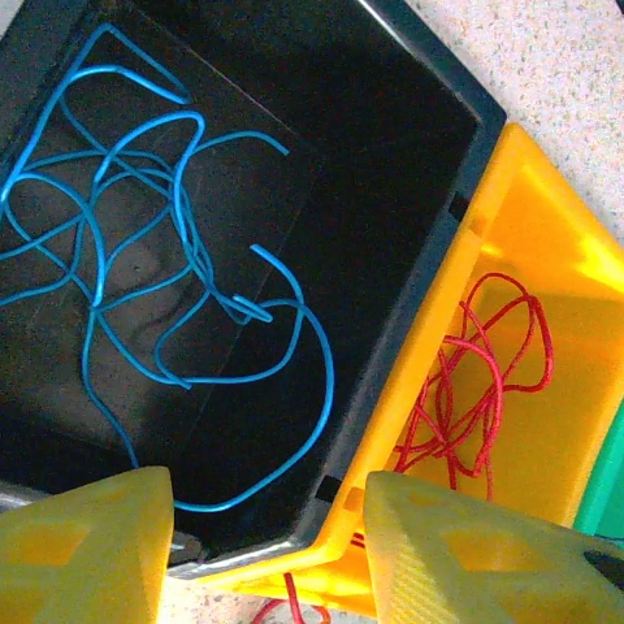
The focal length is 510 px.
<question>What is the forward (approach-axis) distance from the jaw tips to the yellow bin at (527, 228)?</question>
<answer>~4.6 inches</answer>
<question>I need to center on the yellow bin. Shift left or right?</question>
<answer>Right</answer>
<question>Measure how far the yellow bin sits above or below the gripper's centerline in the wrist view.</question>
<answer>Up by 0.6 inches</answer>
